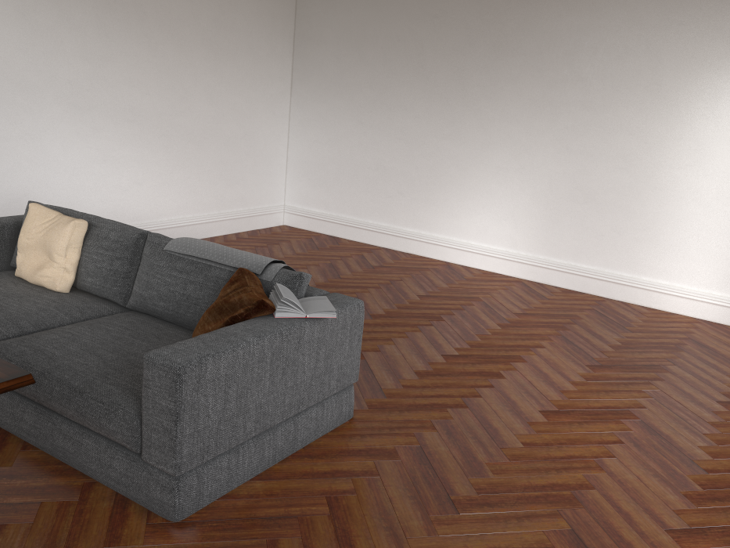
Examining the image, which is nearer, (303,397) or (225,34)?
(303,397)

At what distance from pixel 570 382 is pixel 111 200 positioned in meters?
4.31

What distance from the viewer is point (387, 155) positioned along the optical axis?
7540 millimetres

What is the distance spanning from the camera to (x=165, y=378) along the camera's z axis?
249 centimetres

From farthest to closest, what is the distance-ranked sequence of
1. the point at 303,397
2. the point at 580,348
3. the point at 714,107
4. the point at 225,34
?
the point at 225,34, the point at 714,107, the point at 580,348, the point at 303,397

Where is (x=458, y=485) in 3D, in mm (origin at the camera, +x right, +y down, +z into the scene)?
(418, 943, 3060)

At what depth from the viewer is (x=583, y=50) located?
6277 mm

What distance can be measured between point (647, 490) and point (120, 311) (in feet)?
9.42

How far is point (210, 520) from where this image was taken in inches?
105

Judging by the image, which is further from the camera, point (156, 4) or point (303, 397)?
point (156, 4)

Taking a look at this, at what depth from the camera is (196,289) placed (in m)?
3.56

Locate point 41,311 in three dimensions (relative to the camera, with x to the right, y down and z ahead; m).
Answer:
(-1.69, 0.20, 3.62)

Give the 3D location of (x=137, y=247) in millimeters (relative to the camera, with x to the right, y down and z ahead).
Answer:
(-1273, -146, 3888)

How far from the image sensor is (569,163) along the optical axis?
6.50 metres

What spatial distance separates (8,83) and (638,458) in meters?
5.08

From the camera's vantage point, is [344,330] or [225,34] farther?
[225,34]

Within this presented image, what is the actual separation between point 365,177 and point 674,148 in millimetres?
3169

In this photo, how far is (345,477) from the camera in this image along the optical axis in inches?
120

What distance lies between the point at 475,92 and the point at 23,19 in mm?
3997

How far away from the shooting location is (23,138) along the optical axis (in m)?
5.51

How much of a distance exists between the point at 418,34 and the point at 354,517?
5566mm

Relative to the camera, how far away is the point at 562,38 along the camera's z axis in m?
6.36

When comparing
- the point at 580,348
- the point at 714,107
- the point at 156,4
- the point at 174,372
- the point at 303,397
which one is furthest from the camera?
the point at 156,4
